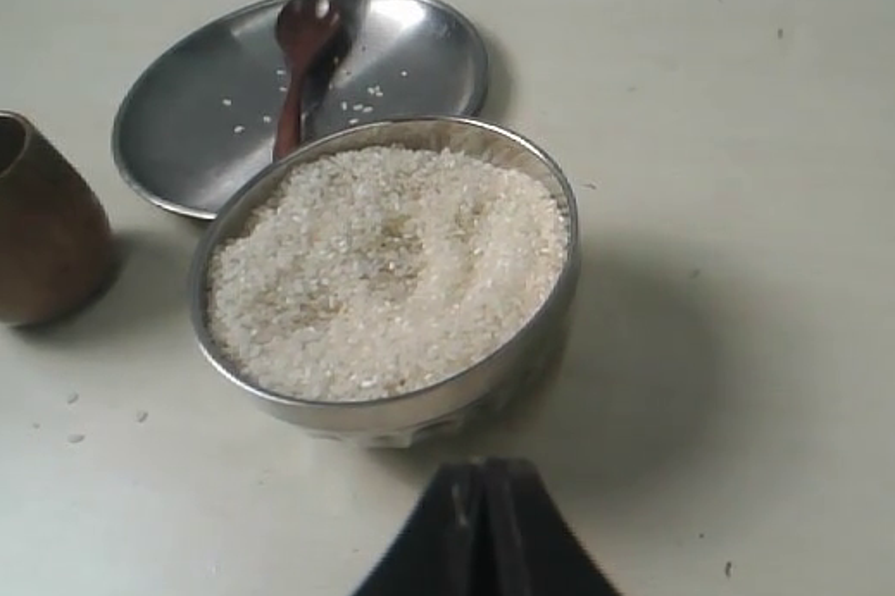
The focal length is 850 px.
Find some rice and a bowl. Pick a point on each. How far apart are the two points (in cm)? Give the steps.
Rice: at (387, 267), depth ~ 31.4 cm
Bowl: at (433, 410), depth ~ 25.7 cm
Difference in the image plane ~ 5.0 cm
Depth difference = 31.4 - 25.7 = 5.7 cm
Total distance = sqrt(difference in the image plane**2 + depth difference**2) = sqrt(5.0**2 + 5.7**2) = 7.6 cm
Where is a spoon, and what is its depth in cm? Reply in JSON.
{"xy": [307, 23], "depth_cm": 49.7}
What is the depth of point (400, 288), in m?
0.31
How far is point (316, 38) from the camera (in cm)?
48.9
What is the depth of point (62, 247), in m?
0.36
